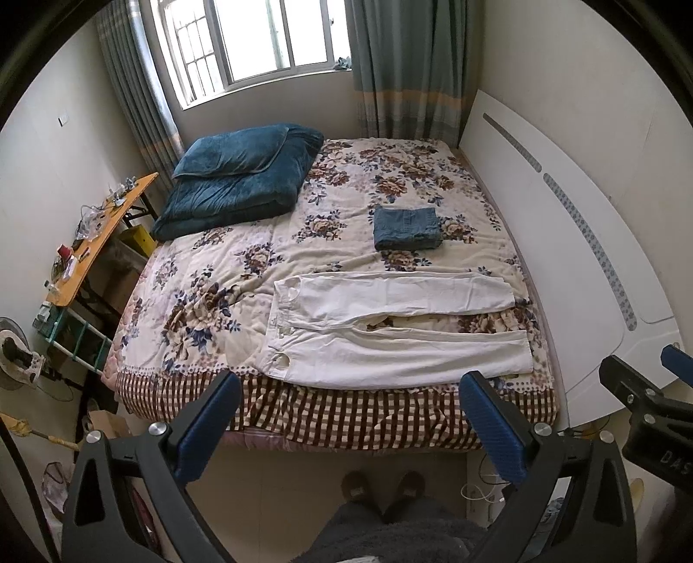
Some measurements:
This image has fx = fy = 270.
Give the pixel coordinates of the teal quilt.
Answer: [238, 182]
Let me know the depth of the white pants seen at [397, 356]. Give it in mm.
Answer: 738 millimeters or so.
what is distance between the point at [527, 152] and the point at [152, 162]
Give it in mm.
Answer: roughly 2729 millimeters
From the camera, how far is the soft floral bedspread seen at [216, 277], in mm?
Answer: It's roughly 986 millimeters from the lens.
